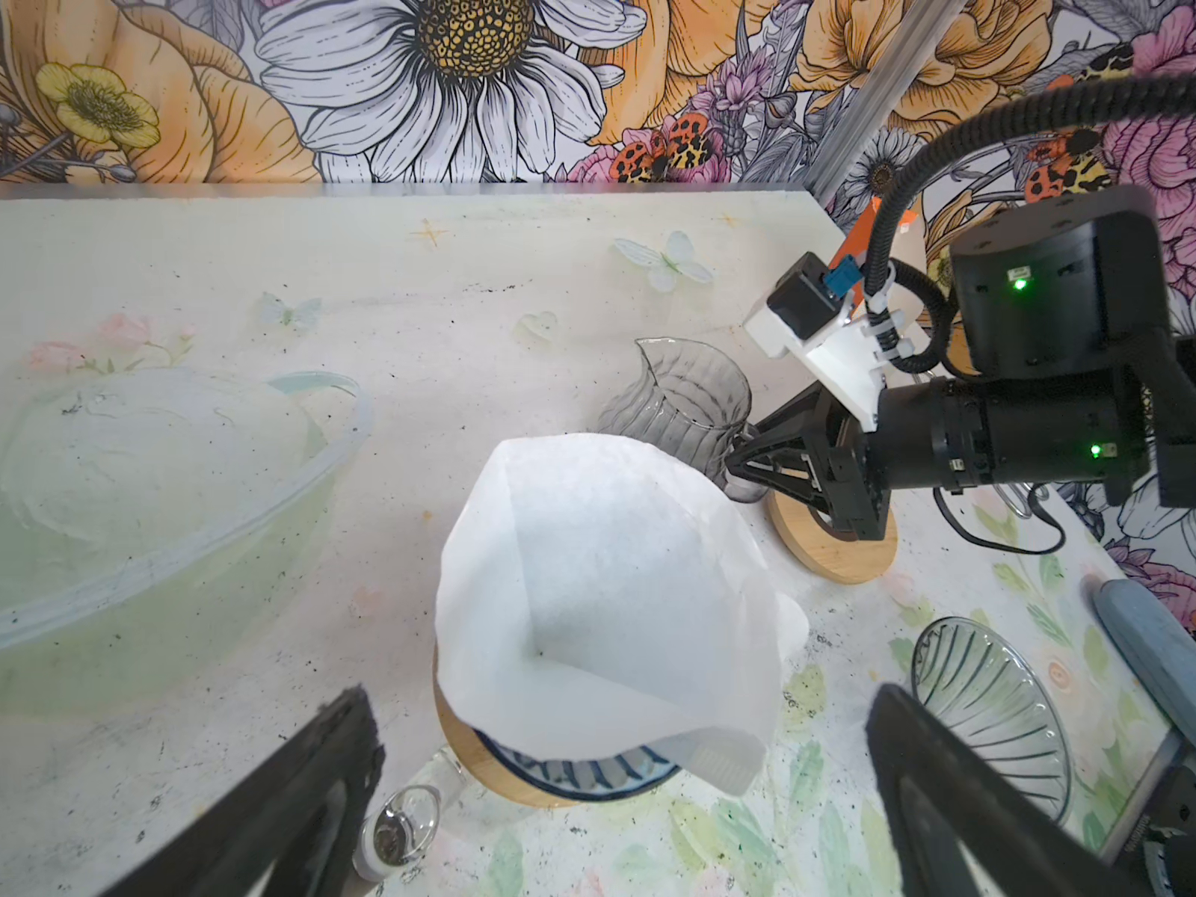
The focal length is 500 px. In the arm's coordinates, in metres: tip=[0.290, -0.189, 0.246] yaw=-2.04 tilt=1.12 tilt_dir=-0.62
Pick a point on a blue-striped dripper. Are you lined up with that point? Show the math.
Blue-striped dripper: pixel (578, 776)
Where the gripper would land if it went straight down: (578, 744)
Gap right in the picture ≈ 0.007 m
Gap up in the picture ≈ -0.004 m
Picture right, in the arm's axes = (cos(yaw), sin(yaw)) = (cos(-2.04), sin(-2.04)) = (-0.452, -0.892)
Picture up, in the arm's axes = (-sin(yaw), cos(yaw)) = (0.892, -0.452)
Move = gap right × picture right + gap up × picture up = 0.007 × (-0.452, -0.892) + (-0.004) × (0.892, -0.452) = (-0.007, -0.004) m
Target = tip + move = (0.290, -0.189) + (-0.007, -0.004) = (0.283, -0.193) m
Length of the move = √((-0.007)² + (-0.004)²) = 0.008 m
Lined up (within 0.02 m)? 0.008 < 0.02, so yes
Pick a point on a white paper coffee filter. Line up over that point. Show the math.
White paper coffee filter: pixel (608, 591)
Where the gripper would land if it went straight down: (578, 744)
Gap right in the picture ≈ 0.023 m
Gap up in the picture ≈ 0.056 m
Picture right, in the arm's axes = (cos(yaw), sin(yaw)) = (cos(-2.04), sin(-2.04)) = (-0.452, -0.892)
Picture up, in the arm's axes = (-sin(yaw), cos(yaw)) = (0.892, -0.452)
Move = gap right × picture right + gap up × picture up = 0.023 × (-0.452, -0.892) + 0.056 × (0.892, -0.452) = (0.040, -0.046) m
Target = tip + move = (0.290, -0.189) + (0.040, -0.046) = (0.330, -0.235) m
Length of the move = √(0.040² + (-0.046)²) = 0.061 m
Lined up already (within 0.02 m)? 0.061 ≥ 0.02, so no
